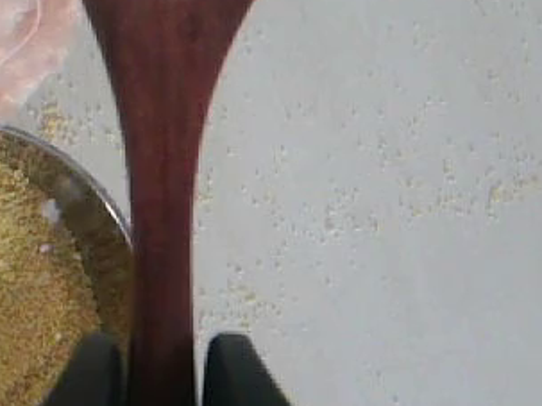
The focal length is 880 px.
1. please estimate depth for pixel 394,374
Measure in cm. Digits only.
41.5
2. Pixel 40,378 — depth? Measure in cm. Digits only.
29.7
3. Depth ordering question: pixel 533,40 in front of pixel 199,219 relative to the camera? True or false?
false
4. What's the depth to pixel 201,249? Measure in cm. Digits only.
37.0
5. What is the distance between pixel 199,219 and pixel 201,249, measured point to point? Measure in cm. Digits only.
1.3
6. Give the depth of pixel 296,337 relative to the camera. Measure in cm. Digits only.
39.1
